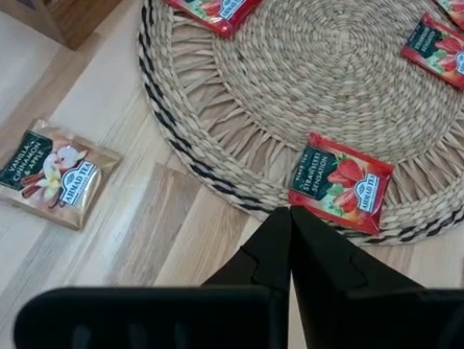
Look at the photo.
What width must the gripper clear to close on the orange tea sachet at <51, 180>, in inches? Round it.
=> 3
